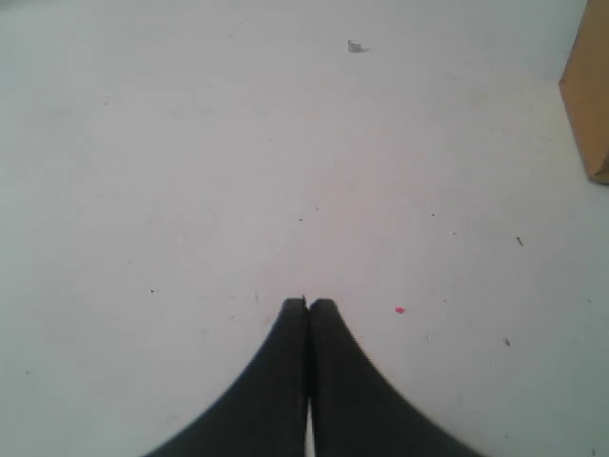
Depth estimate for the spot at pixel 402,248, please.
26.5 cm.
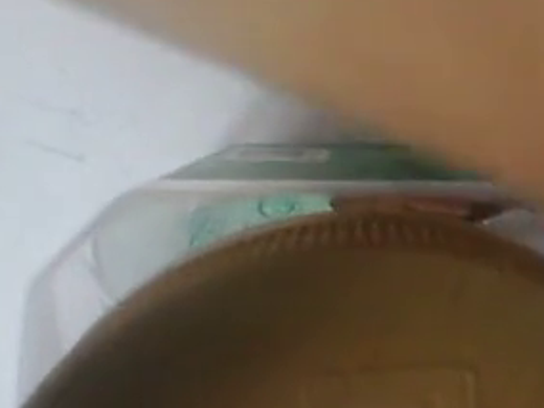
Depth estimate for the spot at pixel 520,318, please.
9.7 cm.
